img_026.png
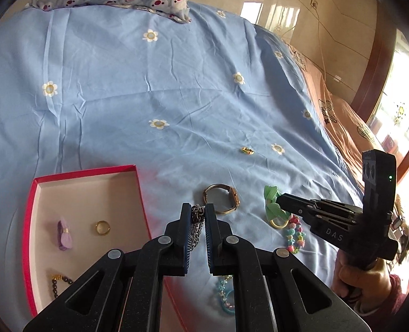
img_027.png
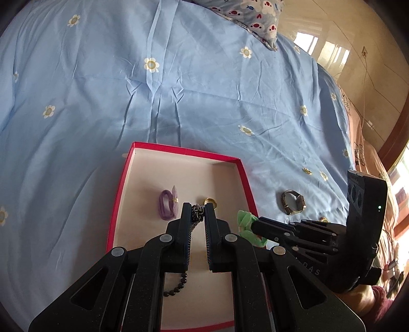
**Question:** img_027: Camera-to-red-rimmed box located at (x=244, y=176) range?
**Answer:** Depth: 0.292 m.

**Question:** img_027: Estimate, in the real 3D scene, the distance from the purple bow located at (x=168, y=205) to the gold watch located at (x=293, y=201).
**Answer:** I get 0.282 m.

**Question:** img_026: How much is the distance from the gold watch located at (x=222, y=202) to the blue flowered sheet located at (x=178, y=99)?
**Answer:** Somewhere around 0.316 m.

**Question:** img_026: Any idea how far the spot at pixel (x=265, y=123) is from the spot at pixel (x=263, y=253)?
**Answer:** Close to 0.546 m.

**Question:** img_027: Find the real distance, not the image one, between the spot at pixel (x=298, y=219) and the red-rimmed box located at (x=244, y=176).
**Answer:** 0.165 m

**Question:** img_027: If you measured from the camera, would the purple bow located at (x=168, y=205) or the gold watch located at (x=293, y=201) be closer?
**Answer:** Pretty sure it's the purple bow.

